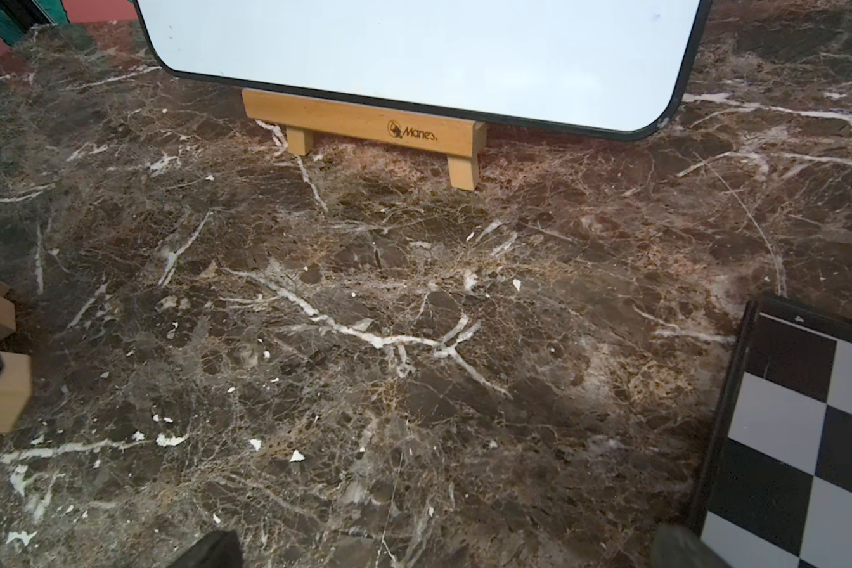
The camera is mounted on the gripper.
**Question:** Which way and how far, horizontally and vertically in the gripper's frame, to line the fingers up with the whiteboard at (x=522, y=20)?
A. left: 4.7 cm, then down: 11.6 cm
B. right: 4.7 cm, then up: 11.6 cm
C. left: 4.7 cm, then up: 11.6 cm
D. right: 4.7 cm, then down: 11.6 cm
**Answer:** B

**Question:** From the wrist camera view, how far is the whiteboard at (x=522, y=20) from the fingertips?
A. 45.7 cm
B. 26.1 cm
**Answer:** B

